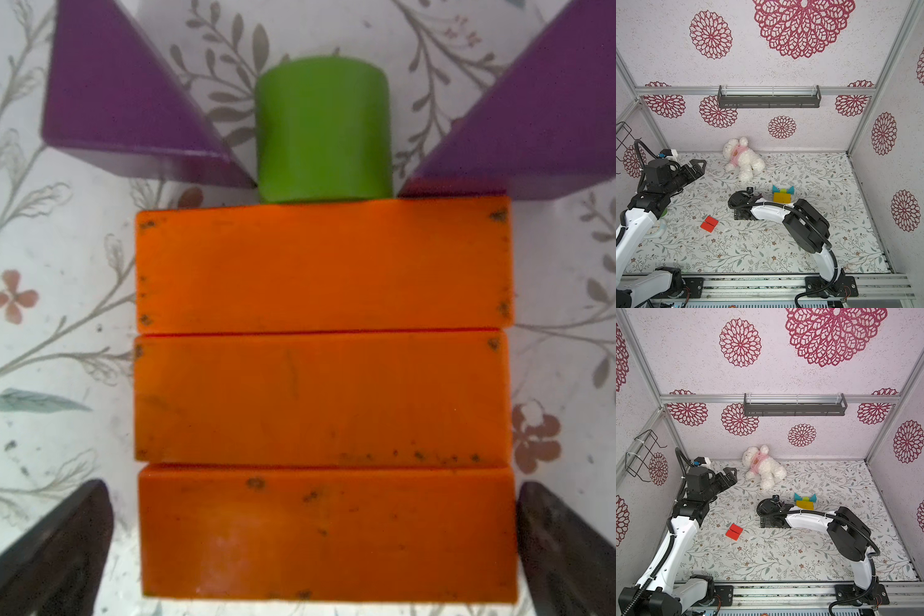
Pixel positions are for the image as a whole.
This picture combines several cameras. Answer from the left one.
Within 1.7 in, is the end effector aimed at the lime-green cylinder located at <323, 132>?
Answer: no
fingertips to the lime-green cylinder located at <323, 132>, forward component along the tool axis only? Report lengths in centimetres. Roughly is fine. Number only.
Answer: 4
